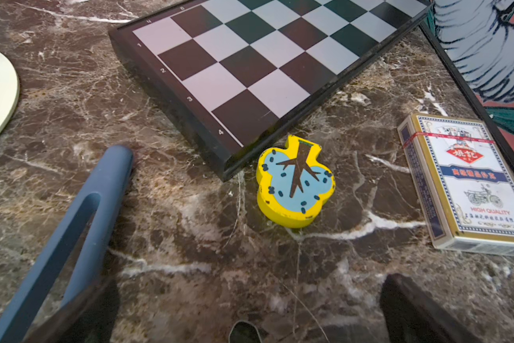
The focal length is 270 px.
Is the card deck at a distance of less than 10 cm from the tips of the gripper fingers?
No
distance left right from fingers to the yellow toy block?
3.1 cm to the right
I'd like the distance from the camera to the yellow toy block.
Approx. 16.5 cm
